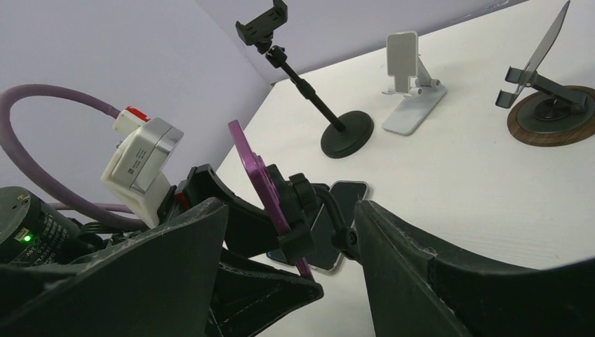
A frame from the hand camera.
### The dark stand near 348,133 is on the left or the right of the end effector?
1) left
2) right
2

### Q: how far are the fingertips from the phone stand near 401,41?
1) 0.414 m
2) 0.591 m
1

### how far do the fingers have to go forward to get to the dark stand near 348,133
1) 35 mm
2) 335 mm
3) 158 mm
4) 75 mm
2

